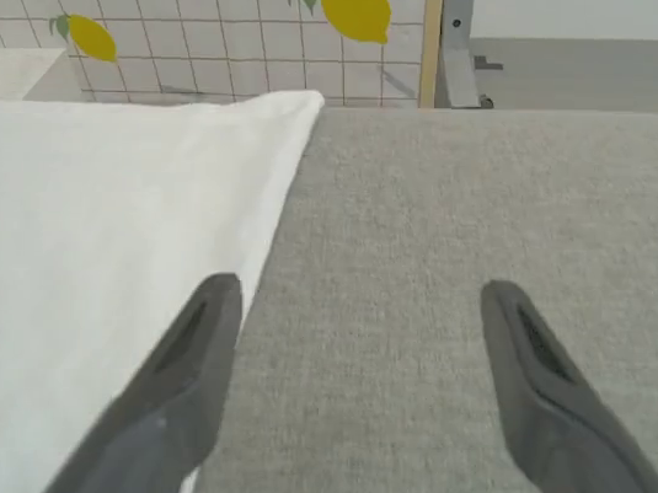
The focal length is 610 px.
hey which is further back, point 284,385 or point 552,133 Point 552,133
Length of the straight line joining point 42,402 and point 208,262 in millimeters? Approx. 60 millimeters
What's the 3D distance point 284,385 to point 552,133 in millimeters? Approx. 163 millimeters
